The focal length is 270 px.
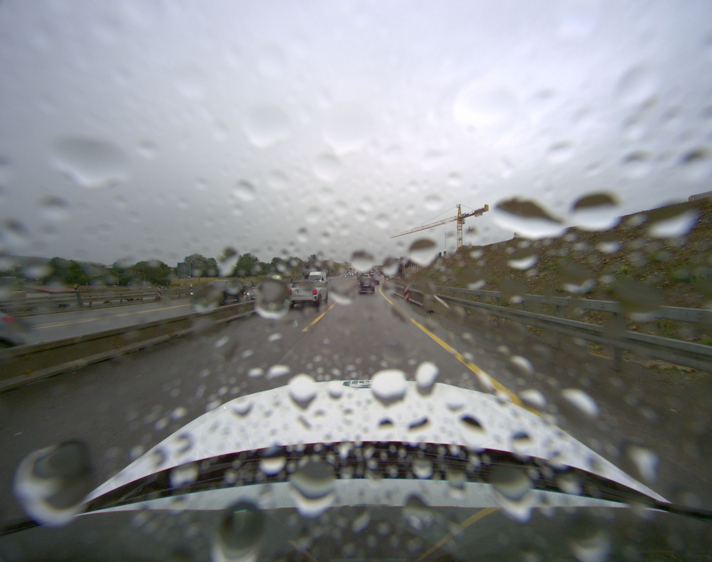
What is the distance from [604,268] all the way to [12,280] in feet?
115

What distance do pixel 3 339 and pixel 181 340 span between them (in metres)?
3.16

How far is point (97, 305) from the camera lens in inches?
729

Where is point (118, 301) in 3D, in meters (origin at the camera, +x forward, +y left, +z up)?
(21.33, 19.39, -1.72)

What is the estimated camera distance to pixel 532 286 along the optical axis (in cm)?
1419

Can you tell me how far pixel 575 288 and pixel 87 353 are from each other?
15.8 metres

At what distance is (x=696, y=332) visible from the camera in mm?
6103

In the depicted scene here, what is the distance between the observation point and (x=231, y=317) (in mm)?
10445

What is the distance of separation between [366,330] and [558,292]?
9.60 metres

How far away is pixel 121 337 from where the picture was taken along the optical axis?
18.7 feet

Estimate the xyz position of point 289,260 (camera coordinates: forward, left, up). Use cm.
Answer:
(1406, 380, 101)

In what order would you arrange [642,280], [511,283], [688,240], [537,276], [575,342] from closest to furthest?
[575,342], [642,280], [688,240], [537,276], [511,283]

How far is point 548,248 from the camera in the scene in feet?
59.6

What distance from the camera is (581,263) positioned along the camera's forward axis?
1337 cm

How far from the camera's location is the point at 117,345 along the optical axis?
5.62 m

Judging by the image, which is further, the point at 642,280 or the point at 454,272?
the point at 454,272

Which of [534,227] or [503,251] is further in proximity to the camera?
[534,227]

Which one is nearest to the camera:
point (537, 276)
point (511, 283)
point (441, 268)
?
point (537, 276)

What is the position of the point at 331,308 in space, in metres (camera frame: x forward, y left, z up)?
(14.20, 1.57, -1.55)

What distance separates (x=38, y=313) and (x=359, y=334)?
6582 mm

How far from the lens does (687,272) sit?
8.18m

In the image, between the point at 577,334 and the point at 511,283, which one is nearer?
the point at 577,334

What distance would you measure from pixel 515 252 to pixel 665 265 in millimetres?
12410
